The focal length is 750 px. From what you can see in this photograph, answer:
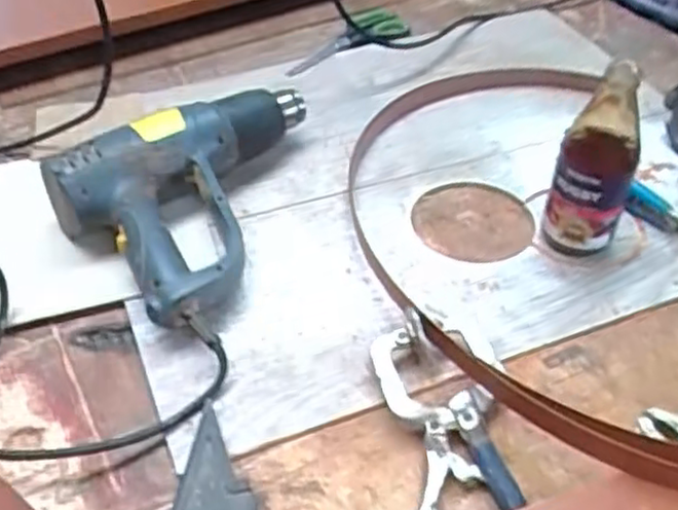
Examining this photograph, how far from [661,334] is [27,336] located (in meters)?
0.505

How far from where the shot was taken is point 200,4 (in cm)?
89.4

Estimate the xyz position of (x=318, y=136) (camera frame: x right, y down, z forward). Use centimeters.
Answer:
(-2.1, -12.3, 77.5)

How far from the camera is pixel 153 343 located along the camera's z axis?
58.7cm

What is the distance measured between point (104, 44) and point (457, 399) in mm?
590

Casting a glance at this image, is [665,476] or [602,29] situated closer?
[665,476]

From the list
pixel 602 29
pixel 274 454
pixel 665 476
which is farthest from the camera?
pixel 602 29

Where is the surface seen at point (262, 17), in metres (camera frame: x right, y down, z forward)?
(-0.098, -0.304, 0.959)

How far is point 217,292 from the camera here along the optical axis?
585mm

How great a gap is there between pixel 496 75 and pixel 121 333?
51.0cm

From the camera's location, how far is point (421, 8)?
991 millimetres

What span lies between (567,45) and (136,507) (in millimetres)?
733

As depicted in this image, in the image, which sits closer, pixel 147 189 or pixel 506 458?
pixel 506 458

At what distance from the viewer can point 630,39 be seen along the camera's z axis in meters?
0.891

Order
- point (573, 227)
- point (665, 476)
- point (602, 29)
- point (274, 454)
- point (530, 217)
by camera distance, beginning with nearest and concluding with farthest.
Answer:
point (665, 476), point (274, 454), point (573, 227), point (530, 217), point (602, 29)

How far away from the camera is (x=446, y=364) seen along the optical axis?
569mm

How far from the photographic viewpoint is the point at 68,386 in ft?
1.839

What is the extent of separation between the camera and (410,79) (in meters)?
0.868

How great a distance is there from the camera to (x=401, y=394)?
1.747ft

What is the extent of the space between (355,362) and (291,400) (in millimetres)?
59

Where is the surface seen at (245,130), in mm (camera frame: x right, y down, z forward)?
(-89, -118, 707)

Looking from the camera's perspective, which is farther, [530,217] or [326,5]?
[326,5]

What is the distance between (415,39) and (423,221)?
0.306 m
